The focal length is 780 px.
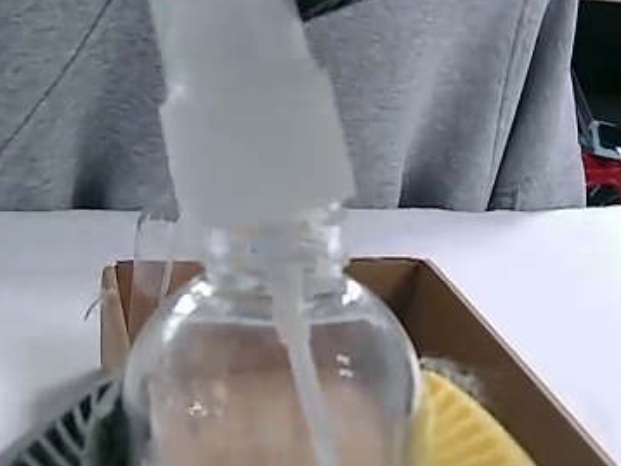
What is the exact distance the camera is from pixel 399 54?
1.769 ft

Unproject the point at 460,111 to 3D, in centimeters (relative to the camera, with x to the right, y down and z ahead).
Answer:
(10.9, -8.9, 58.8)

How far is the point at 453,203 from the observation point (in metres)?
0.625

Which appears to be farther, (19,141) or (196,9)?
(19,141)

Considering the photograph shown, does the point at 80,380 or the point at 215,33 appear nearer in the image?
the point at 215,33

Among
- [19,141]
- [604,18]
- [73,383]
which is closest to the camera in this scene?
[73,383]

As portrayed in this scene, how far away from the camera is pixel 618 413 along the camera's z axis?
418 mm

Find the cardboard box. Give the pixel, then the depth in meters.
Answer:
[490,364], 0.365 meters

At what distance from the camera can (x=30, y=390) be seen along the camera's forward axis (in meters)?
0.348

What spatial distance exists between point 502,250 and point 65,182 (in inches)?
11.93

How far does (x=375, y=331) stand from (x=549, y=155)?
1.794 ft

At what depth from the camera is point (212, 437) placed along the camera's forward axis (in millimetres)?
104

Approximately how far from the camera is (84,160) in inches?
20.20

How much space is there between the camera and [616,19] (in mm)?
2086

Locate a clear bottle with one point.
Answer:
[268, 416]

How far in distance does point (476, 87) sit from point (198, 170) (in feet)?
1.657

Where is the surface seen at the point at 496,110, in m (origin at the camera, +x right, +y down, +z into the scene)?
(0.135, -0.090, 0.586)

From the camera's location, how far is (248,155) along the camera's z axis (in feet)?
0.317

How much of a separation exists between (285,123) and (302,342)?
28 mm
